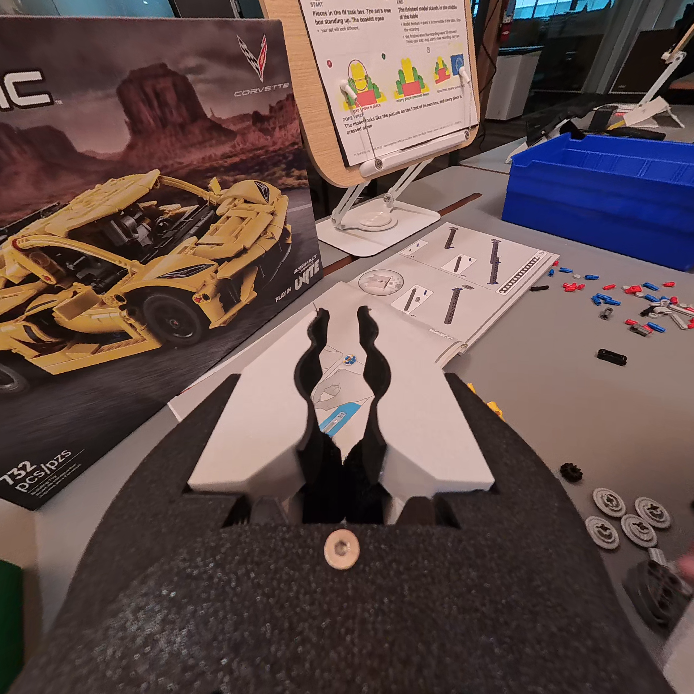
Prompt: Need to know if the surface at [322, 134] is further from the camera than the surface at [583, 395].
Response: yes

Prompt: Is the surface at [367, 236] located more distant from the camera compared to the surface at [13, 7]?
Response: no

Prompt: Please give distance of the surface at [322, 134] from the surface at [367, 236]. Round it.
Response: approx. 0.20 m

